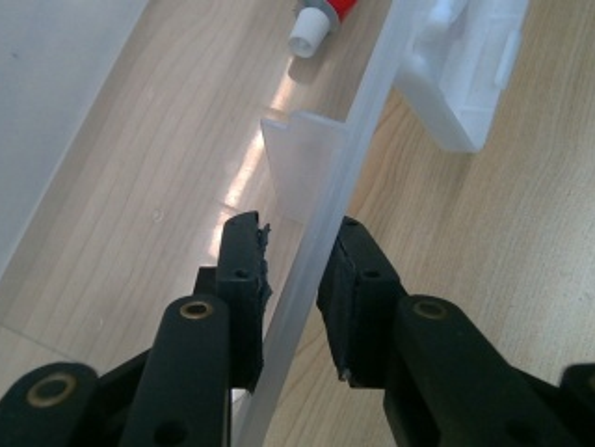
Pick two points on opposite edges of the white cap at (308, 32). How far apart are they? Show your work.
Real size ≈ 1.3 cm
Edge pixels: (293, 25), (322, 39)
Size in the image = √((322 − 293)² + (39 − 25)²) = 32 px
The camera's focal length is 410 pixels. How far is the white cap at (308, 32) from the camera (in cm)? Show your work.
Depth = focal length × real size ÷ size in the image = 410 × 1.3 ÷ 32 = 16.7 cm
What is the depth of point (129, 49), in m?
0.205
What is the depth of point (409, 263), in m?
0.168
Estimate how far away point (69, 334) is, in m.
0.177
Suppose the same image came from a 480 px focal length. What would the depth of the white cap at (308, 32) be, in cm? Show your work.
Depth = focal length × real size ÷ size in the image = 480 × 1.3 ÷ 32 = 19.5 cm
